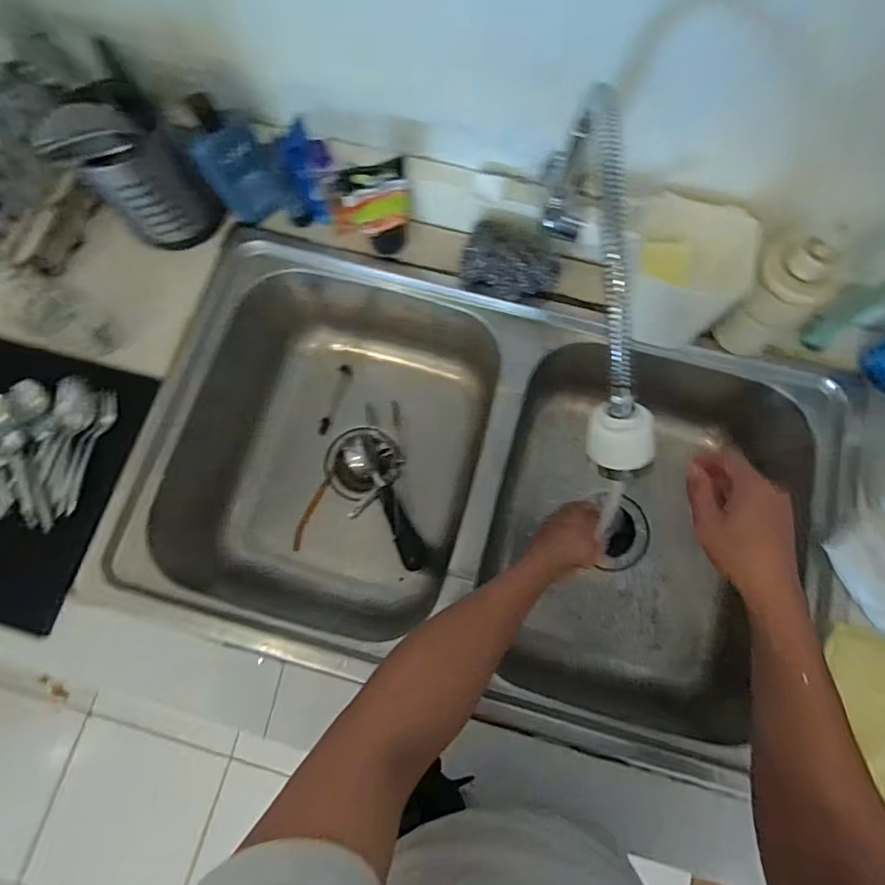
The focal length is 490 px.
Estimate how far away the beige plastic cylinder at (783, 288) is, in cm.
52.3
